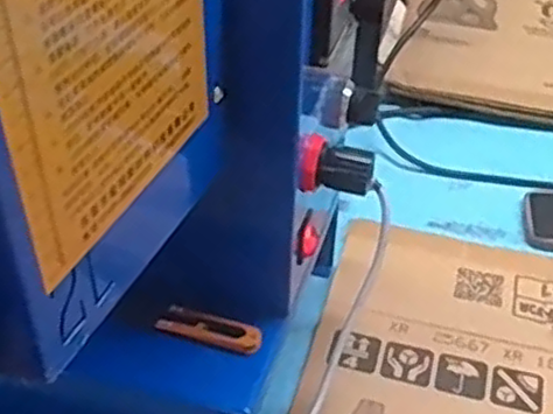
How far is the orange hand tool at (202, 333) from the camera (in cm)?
50.4
